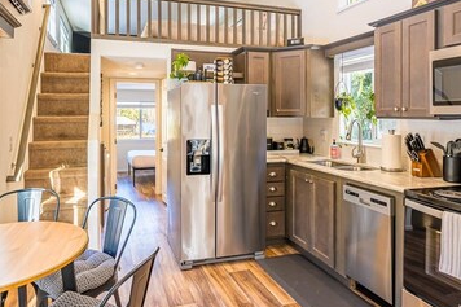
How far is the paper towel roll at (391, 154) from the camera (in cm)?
284.8
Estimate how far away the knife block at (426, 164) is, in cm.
255.1
